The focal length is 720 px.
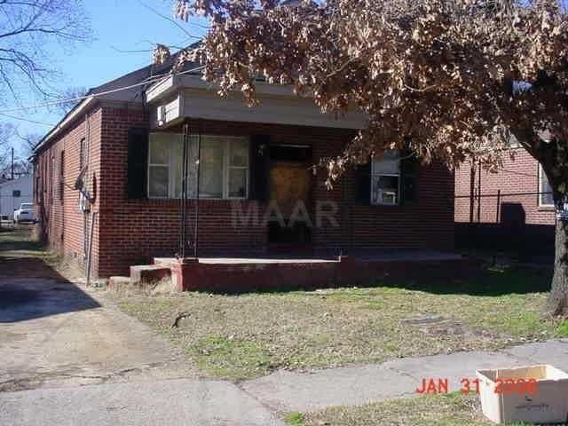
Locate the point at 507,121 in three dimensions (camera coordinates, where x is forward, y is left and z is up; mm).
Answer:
(8430, -2630, 1082)

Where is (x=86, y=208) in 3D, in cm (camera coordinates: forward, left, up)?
(1457, 402, 10)

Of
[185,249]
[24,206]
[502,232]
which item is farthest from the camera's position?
[24,206]

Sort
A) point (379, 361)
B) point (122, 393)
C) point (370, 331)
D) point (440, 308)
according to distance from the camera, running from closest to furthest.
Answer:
point (122, 393) < point (379, 361) < point (370, 331) < point (440, 308)

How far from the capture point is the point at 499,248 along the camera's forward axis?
1884 centimetres

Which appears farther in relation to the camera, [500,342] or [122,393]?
[500,342]

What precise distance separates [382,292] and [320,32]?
555 centimetres

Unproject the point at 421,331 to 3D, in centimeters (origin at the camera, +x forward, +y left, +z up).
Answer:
(892, -171, -148)

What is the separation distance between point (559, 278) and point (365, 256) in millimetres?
5156

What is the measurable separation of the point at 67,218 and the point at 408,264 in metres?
8.88

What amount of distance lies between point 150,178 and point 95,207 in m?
1.18

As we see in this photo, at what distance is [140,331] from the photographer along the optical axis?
909 cm

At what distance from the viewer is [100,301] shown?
37.8 ft

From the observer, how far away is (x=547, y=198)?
1938 cm

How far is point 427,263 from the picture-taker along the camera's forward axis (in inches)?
544

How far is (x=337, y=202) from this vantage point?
15141 mm

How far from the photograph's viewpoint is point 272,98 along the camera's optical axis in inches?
503

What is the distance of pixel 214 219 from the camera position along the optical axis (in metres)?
14.2

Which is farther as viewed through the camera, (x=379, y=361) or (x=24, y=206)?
(x=24, y=206)

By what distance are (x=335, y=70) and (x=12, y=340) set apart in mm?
4975

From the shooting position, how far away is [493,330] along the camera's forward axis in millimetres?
8984

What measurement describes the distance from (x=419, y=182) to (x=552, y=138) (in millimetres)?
6534

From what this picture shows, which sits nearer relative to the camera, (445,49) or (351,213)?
(445,49)
